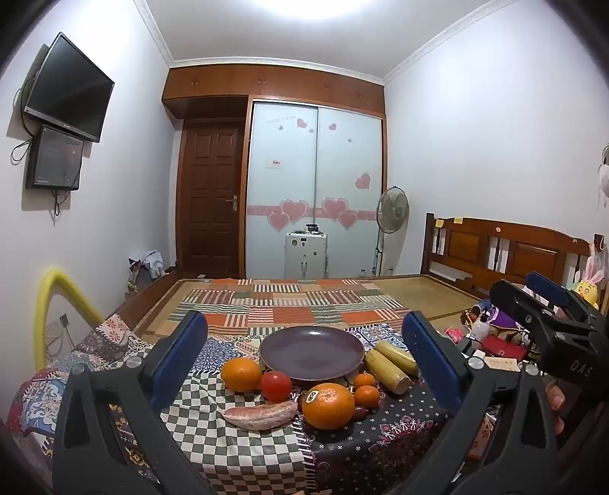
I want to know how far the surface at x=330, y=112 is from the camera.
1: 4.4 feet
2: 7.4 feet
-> 2: 7.4 feet
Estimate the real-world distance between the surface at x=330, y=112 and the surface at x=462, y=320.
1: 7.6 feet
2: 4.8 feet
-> 1: 7.6 feet
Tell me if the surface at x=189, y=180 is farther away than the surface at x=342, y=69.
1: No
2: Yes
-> 2: Yes
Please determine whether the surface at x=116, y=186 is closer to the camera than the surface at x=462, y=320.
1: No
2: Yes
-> 1: No
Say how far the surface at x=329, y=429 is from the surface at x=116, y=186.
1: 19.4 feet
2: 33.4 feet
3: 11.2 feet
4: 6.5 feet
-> 4: 6.5 feet
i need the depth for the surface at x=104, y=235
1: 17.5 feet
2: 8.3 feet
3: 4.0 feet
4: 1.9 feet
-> 3: 4.0 feet
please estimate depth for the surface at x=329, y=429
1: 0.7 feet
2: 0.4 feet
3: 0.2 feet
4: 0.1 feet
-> 1: 0.7 feet
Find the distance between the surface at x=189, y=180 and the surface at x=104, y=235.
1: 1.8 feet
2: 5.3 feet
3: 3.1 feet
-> 2: 5.3 feet
